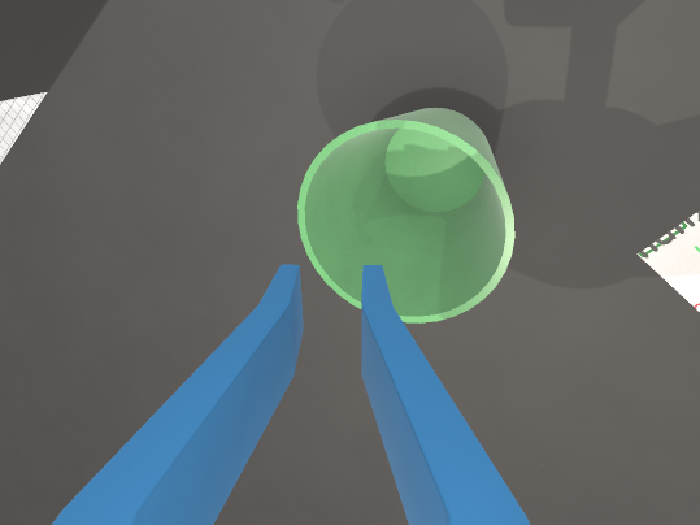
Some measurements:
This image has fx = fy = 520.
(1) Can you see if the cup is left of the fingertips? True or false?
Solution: False.
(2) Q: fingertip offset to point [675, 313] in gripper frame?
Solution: 6.5 inches to the right, 2.9 inches down, 4.3 inches forward.
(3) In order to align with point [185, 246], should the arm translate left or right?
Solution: Left.
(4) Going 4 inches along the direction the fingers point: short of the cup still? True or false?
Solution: True.
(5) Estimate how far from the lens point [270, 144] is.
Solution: 11.4 inches.
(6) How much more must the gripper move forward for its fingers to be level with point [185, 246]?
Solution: 7.3 inches.
